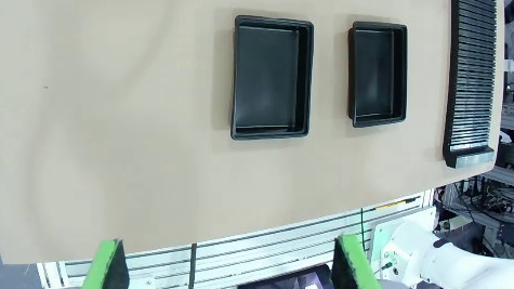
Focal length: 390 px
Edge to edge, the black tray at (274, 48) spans 125 millimetres.
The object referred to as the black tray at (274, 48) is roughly 189 millimetres long.
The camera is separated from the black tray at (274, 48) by 626 millimetres.
